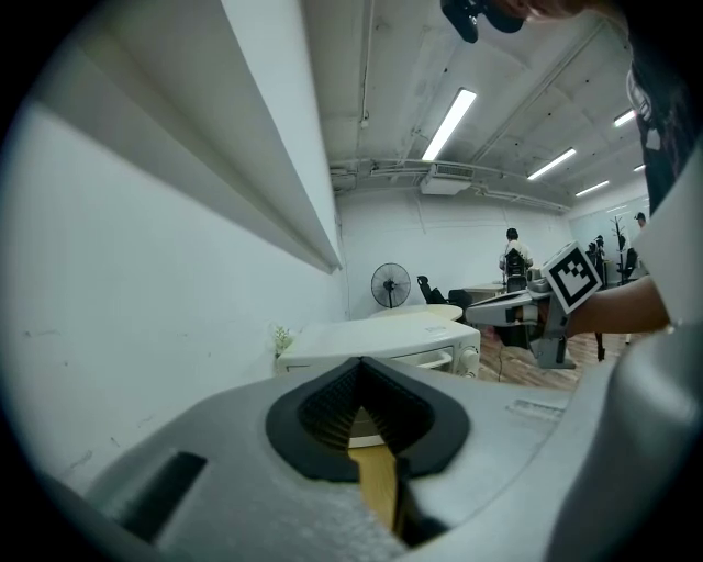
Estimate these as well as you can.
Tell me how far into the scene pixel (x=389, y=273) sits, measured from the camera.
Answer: 3.007 m
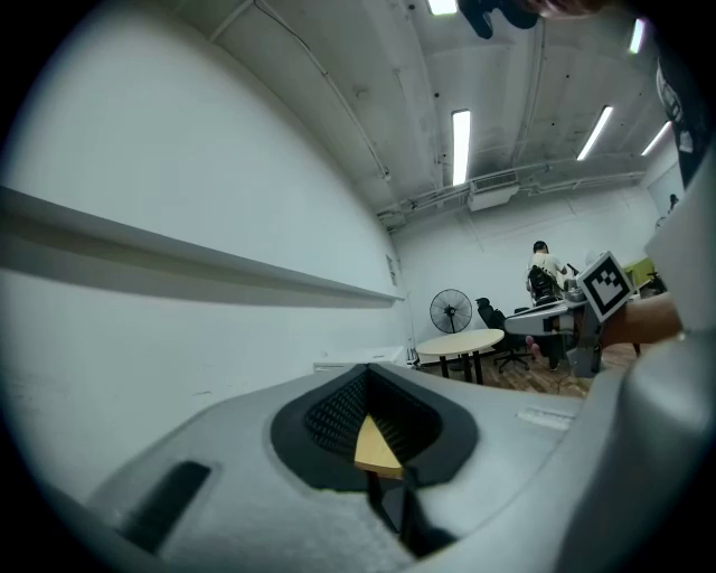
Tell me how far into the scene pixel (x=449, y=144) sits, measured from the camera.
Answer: 1.988 m
